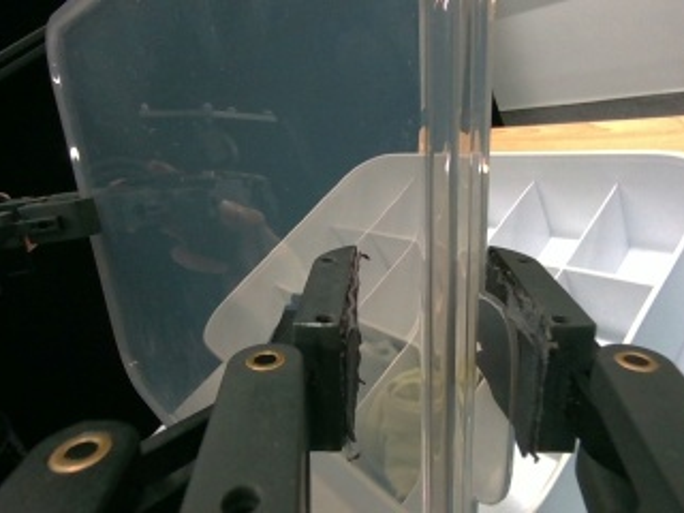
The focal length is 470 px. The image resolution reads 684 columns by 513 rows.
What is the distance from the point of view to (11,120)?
3.096 ft

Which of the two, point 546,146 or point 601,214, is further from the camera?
point 546,146

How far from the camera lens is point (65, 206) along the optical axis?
0.975 feet

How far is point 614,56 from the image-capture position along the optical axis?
1.27m

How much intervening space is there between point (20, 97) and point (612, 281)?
1.08 m

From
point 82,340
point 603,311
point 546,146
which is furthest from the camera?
point 82,340

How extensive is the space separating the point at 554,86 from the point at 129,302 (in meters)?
1.53

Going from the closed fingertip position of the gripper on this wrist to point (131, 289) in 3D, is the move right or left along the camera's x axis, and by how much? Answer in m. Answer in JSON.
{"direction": "left", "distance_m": 0.154}

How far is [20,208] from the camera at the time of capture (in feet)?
0.97

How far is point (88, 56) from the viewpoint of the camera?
28.4cm

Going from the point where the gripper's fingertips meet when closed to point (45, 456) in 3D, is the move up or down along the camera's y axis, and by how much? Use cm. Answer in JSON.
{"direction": "down", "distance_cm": 1.7}

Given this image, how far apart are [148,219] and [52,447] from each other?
24.4cm

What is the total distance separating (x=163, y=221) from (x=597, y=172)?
270 mm

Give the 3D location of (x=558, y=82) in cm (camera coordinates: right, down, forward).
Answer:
(70.1, -56.3, 143.9)

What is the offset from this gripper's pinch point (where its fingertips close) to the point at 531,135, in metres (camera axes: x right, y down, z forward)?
(0.201, -0.146, 0.408)

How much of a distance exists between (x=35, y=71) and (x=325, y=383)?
110.7 cm

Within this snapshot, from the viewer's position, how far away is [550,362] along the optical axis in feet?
0.23

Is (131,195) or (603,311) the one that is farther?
(131,195)

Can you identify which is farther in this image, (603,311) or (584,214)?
(584,214)

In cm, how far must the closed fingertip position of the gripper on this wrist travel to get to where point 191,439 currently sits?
6.2

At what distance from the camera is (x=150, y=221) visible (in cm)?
28.5

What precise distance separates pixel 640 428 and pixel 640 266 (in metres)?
0.29

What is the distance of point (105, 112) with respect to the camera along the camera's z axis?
0.941ft

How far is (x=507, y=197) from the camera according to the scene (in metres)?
0.36

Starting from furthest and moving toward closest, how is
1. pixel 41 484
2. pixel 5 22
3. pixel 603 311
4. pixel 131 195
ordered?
1. pixel 5 22
2. pixel 131 195
3. pixel 603 311
4. pixel 41 484

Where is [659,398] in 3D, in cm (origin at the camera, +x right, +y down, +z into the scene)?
(4.2, 1.9, 5.8)

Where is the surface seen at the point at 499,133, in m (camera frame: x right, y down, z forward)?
(0.197, -0.153, 0.564)
